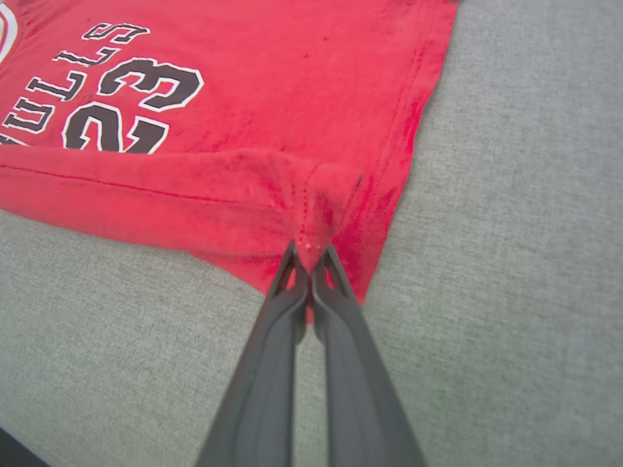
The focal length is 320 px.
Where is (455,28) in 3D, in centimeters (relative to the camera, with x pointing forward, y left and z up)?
(19.5, -9.0, 12.8)

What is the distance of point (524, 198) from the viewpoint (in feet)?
0.478

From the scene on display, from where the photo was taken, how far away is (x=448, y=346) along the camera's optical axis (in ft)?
0.427

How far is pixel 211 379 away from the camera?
0.144m

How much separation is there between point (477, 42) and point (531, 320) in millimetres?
162

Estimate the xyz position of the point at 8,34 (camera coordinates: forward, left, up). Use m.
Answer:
(0.291, 0.302, 0.198)

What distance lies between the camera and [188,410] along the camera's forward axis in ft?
0.469

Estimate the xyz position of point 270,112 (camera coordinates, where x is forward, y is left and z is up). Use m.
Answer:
(0.186, 0.024, 0.072)

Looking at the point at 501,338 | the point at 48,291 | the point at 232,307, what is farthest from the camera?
the point at 48,291

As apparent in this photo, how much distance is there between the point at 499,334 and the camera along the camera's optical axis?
12.9 centimetres

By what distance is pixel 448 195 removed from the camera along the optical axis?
0.151 meters

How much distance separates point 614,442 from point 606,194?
0.101 m

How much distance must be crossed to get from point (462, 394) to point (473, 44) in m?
0.192

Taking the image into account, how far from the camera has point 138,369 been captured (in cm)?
15.3

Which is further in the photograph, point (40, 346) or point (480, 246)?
point (40, 346)

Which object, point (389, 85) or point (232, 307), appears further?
point (389, 85)

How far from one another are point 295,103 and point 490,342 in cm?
15.7

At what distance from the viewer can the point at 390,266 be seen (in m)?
0.144

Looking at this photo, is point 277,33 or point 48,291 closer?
point 48,291

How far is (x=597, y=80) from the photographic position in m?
0.165

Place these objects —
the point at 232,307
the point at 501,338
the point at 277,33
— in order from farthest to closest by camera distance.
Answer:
the point at 277,33, the point at 232,307, the point at 501,338

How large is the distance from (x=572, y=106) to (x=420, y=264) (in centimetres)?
11.9

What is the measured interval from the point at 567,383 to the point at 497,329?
1.19 inches
